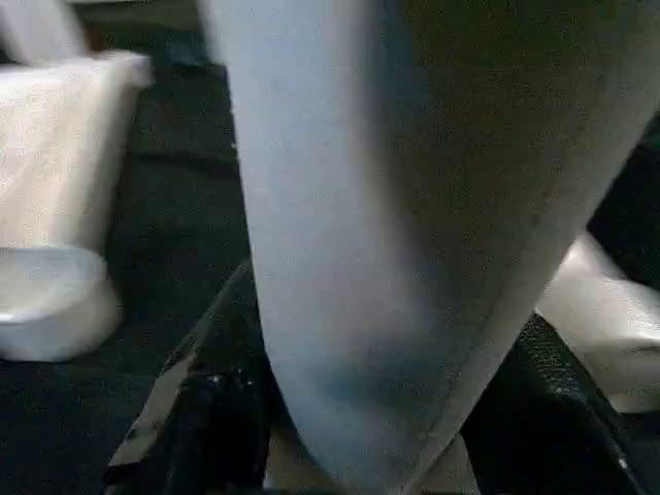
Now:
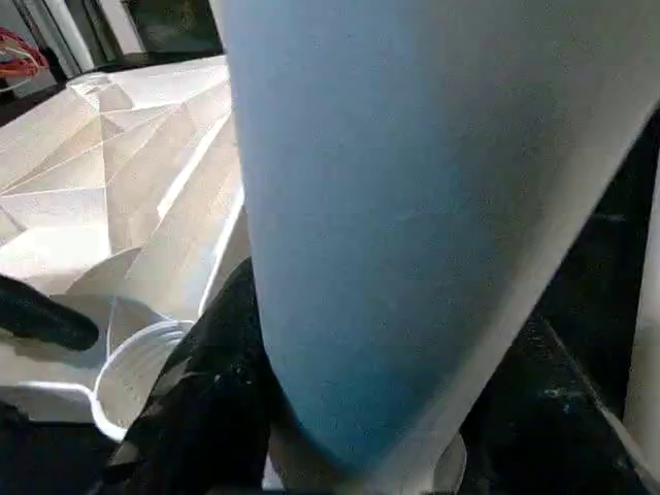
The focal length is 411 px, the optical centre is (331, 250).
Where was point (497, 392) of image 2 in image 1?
on the gripper
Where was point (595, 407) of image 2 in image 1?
on the gripper
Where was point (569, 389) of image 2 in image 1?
on the gripper
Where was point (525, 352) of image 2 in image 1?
on the gripper
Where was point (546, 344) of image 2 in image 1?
on the gripper
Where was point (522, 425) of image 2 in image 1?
on the gripper
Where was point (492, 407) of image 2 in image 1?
on the gripper
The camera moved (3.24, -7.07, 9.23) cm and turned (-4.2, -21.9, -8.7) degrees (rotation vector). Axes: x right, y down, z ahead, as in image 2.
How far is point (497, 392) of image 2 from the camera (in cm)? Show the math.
In image 1: it moves with the camera, so can't triangulate
Estimated depth ~ 7.2 cm
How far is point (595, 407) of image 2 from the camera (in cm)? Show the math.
In image 1: it moves with the camera, so can't triangulate
Estimated depth ~ 6.2 cm
